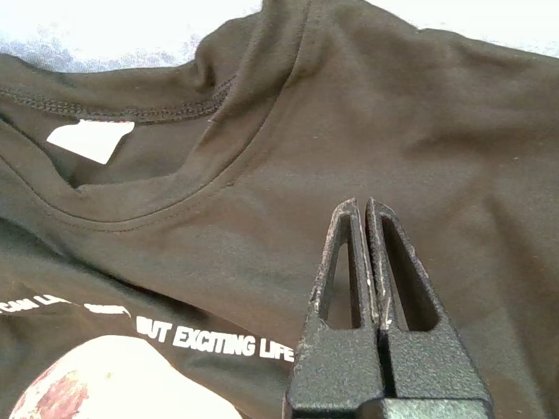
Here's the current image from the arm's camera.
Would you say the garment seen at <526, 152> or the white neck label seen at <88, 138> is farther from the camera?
The white neck label is further.
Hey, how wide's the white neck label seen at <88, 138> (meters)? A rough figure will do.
roughly 0.02 m
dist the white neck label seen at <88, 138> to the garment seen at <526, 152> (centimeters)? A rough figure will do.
Best guess: 19 cm.
